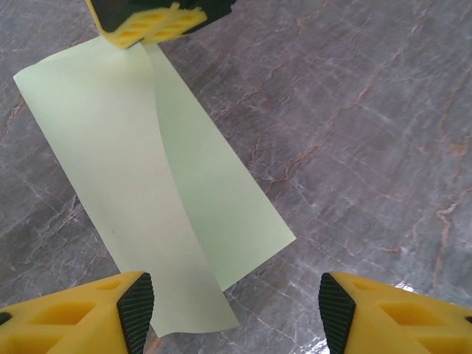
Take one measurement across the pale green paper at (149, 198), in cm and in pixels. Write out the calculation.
Actual span ≈ 20.7 cm
Edges: (71, 49), (218, 330)
Span in pixels = √((218 - 71)² + (330 - 49)²) = 317 px
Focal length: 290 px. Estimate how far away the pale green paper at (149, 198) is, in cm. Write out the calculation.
Depth = focal length × actual span / span in pixels = 290 × 20.7 / 317 = 18.9 cm
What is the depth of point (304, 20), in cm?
21.1
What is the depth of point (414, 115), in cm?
19.5
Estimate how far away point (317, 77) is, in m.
0.200
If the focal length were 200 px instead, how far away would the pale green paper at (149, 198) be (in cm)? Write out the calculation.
Depth = focal length × actual span / span in pixels = 200 × 20.7 / 317 = 13.1 cm
